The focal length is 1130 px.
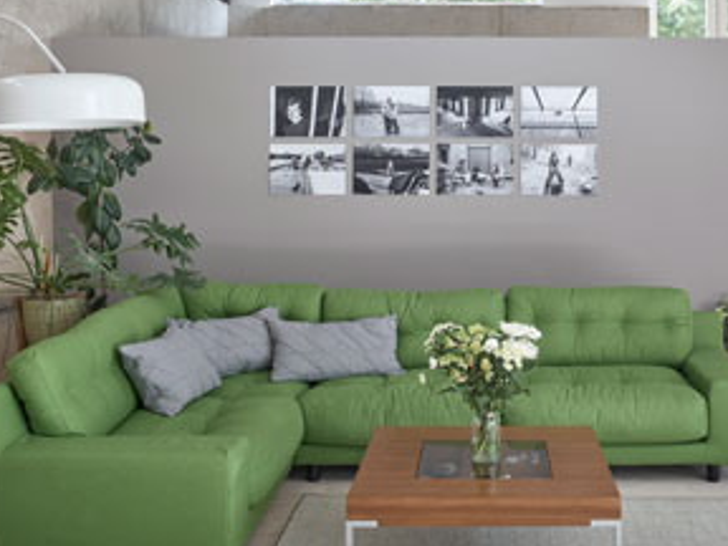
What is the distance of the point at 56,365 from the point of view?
4431mm

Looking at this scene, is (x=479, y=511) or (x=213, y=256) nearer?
(x=479, y=511)

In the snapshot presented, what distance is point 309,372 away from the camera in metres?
5.70

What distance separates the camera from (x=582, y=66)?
720 cm

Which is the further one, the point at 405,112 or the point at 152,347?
the point at 405,112

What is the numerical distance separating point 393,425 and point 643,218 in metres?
2.85

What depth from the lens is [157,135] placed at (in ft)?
24.1

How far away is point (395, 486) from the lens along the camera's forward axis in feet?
13.0

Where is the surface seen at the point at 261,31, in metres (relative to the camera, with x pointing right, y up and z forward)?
(-1.00, 2.36, 10.89)

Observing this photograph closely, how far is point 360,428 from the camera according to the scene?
17.3 ft

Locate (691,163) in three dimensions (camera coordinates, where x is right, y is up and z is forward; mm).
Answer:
(2093, 706, 7231)

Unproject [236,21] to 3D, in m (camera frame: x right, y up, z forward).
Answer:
(-1.26, 2.49, 11.04)

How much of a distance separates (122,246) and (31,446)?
324 centimetres

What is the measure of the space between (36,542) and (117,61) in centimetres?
394

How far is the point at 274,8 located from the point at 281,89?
3.84 m

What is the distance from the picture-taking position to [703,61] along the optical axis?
717 cm

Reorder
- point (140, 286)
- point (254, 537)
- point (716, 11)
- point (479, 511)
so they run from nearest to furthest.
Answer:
point (479, 511) → point (254, 537) → point (140, 286) → point (716, 11)

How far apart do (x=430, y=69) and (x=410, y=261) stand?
1247mm

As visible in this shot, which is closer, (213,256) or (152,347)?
(152,347)

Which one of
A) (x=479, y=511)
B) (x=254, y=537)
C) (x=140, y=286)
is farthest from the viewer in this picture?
(x=140, y=286)

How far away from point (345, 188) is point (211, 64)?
1.19 m

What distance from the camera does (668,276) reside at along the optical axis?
7287 mm

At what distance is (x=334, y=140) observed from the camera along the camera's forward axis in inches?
287
